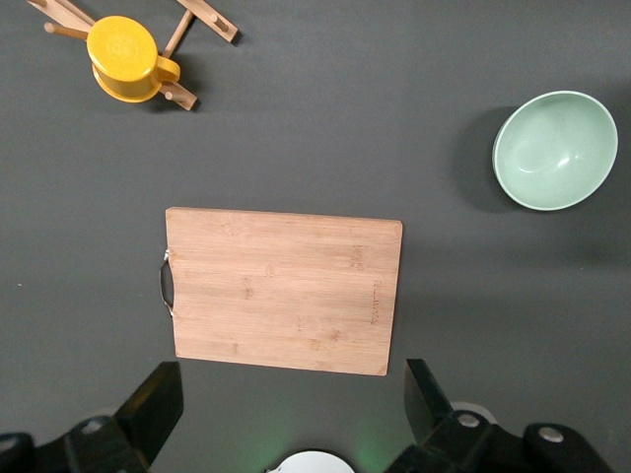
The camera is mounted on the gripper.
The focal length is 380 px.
Query: What direction, left or right, puts the gripper in line with the wooden cutting board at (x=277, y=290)?
Result: left
Query: How far does the hand have to reach forward to get level with the wooden cutting board (centimetres)? Digits only.
Result: 38.5
